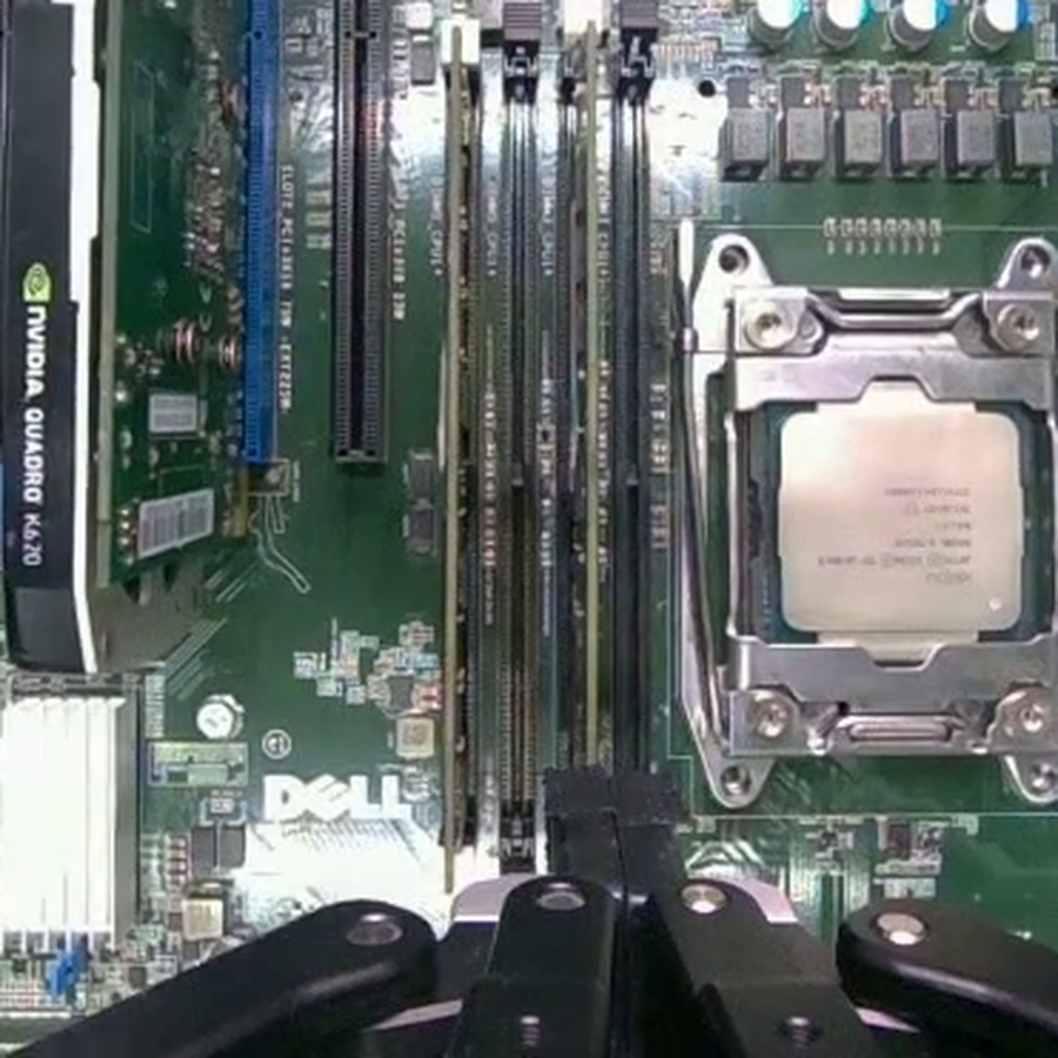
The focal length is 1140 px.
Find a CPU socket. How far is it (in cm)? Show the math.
Position in the image: (896, 511)
Endpoints: (895, 289), (895, 757)
Span in pixels = 757 - 289 = 468 px
Physical span ≈ 8.3 cm
Distance = focal length * physical span / span in pixels = 1140 * 8.3 / 468 = 20.2 cm
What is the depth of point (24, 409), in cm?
13.6
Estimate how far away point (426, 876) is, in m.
0.202
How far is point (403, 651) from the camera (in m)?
0.204
